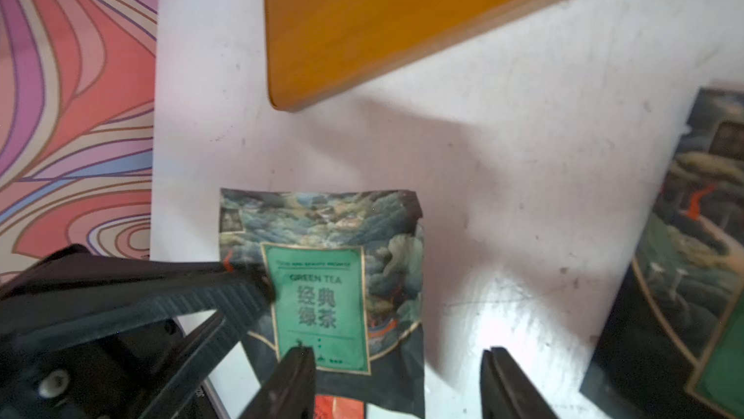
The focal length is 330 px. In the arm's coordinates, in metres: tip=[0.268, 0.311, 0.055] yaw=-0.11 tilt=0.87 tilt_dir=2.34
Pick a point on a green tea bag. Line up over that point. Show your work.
Green tea bag: at (336, 293)
Spot straight below the gripper: (485, 323)
Error right in the image ≈ -0.036 m
Error up in the image ≈ 0.013 m
Image right, in the arm's axes = (cos(yaw), sin(yaw)) = (cos(-0.11), sin(-0.11)) = (0.994, -0.110)
Image up, in the arm's axes = (-sin(yaw), cos(yaw)) = (0.110, 0.994)
Move = error right × image right + error up × image up = -0.036 × (0.994, -0.110) + 0.013 × (0.110, 0.994) = (-0.034, 0.017) m
Target = tip + move = (0.268, 0.311) + (-0.034, 0.017) = (0.234, 0.328) m
Distance to move = √((-0.034)² + 0.017²) = 0.038 m
Lined up already (within 0.02 m)? 0.038 ≥ 0.02, so no
